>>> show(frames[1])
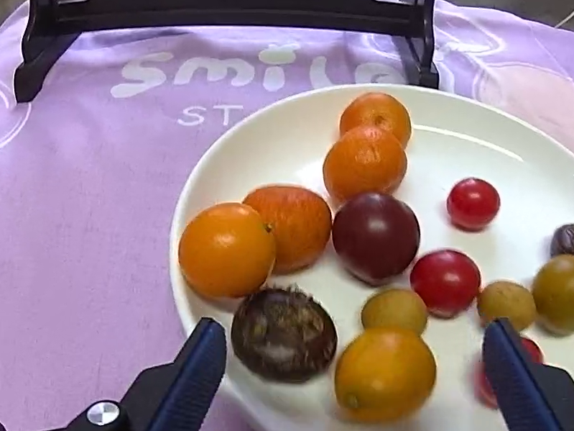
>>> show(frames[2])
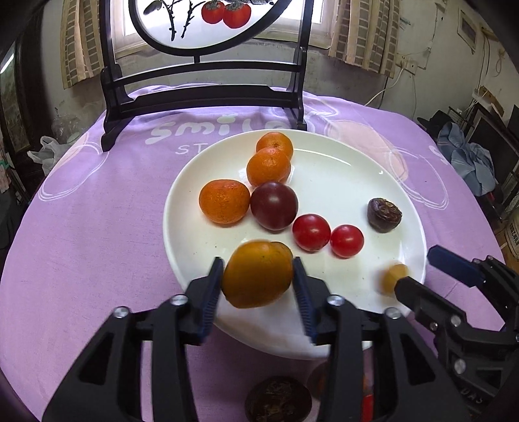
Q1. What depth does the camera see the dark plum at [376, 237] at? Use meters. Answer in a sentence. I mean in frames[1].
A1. It's about 0.192 meters away.

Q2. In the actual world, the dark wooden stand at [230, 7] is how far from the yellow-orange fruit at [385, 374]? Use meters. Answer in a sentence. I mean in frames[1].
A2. It's about 0.324 meters.

